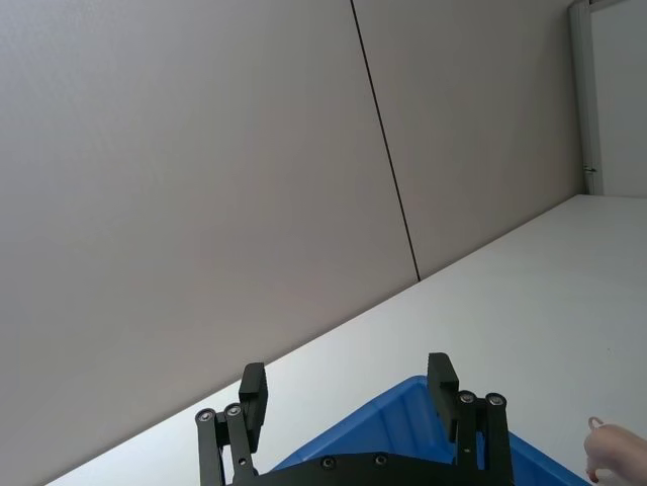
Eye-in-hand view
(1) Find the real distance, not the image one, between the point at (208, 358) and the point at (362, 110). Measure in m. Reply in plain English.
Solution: The distance of the point at (208, 358) from the point at (362, 110) is about 0.409 metres.
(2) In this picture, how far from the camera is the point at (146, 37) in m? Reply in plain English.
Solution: Along the camera's viewing axis, the point at (146, 37) is 0.445 metres out.
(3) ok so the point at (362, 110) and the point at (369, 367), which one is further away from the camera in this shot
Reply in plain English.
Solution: Depth comparison of the point at (362, 110) and the point at (369, 367): the farther is the point at (362, 110).
